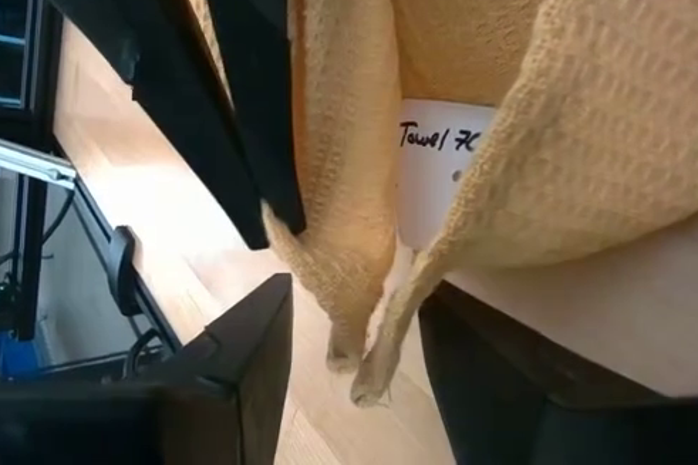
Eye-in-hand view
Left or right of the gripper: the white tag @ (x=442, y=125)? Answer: right
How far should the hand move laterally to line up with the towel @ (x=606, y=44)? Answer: right 3.2 cm
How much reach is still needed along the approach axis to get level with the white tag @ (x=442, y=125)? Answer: 1.2 cm
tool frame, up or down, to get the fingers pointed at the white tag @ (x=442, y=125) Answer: up
